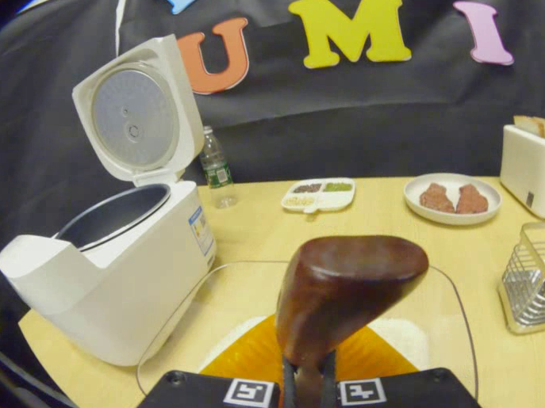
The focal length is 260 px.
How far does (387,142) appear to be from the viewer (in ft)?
2.407

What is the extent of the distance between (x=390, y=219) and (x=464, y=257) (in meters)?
0.162

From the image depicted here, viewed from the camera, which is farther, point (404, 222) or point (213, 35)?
point (213, 35)

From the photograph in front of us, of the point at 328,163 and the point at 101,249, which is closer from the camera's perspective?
the point at 101,249

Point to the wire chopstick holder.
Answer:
(542, 278)

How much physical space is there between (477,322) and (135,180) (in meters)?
0.533

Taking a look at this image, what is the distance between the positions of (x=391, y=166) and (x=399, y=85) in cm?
30.6

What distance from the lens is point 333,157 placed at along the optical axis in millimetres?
819

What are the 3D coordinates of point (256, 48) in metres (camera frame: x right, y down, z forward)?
(-0.068, -0.565, 0.680)

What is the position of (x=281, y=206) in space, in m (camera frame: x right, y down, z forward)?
(0.019, 0.006, 0.571)

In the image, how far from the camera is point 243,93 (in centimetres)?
75.9

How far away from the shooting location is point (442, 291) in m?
0.238

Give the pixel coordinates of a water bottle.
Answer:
(216, 167)

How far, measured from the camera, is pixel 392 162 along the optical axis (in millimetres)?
758

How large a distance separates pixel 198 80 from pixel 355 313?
886mm

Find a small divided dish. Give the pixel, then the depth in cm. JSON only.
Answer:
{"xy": [317, 195], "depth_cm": 55.9}

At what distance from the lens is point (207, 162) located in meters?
0.571

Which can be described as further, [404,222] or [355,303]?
[404,222]

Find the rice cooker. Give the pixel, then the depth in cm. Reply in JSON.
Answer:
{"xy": [109, 278], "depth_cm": 18.8}

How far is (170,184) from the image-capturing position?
36.7 cm

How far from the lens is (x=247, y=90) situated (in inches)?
29.68

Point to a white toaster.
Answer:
(542, 172)

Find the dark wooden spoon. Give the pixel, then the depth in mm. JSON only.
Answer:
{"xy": [347, 290], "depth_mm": 57}
